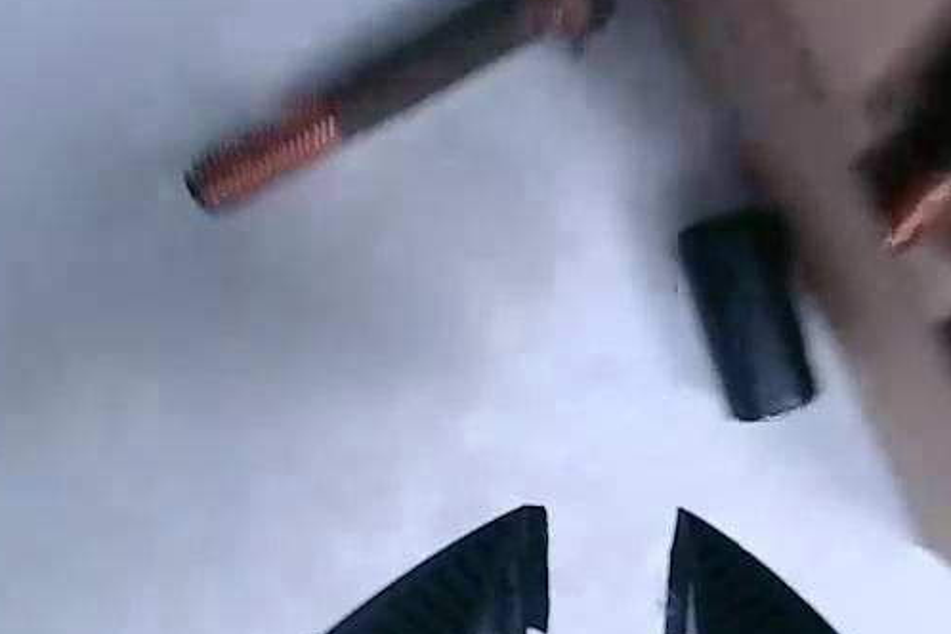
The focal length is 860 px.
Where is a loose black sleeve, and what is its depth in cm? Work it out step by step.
Pixel: (743, 312)
Endpoints: (724, 213), (775, 417)
Size in pixels = √((775 − 724)² + (417 − 213)²) = 210 px
True size ≈ 3.6 cm
Depth = focal length × true size / size in pixels = 860 × 3.6 / 210 = 14.7 cm
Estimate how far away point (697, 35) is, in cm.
14.2
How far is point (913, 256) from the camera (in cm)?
15.7
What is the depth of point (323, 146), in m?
0.136
